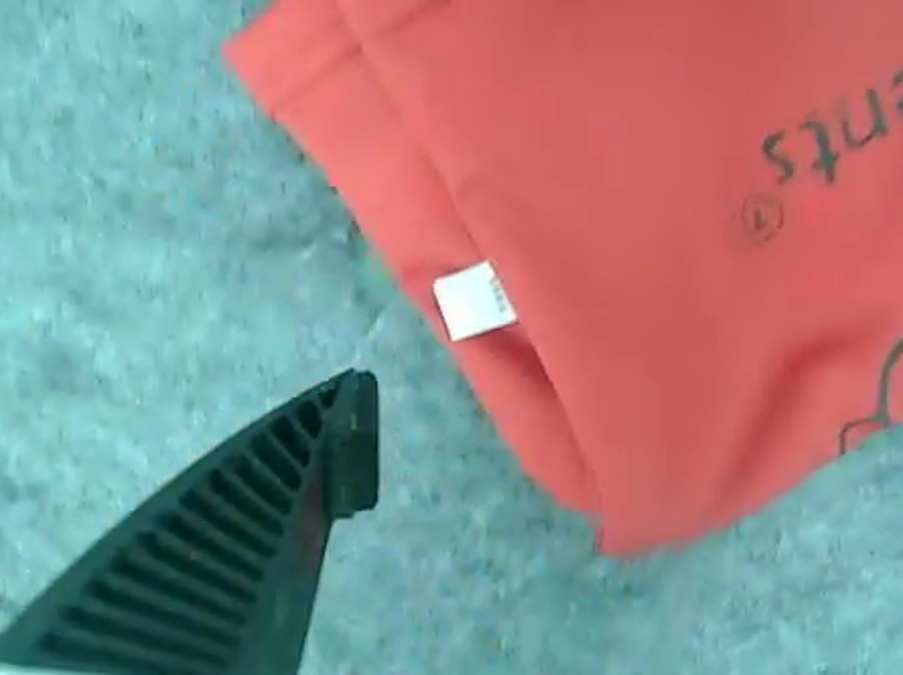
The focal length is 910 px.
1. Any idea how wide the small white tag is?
1.5 centimeters.
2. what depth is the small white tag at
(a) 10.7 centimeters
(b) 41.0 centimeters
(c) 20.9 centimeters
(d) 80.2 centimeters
c
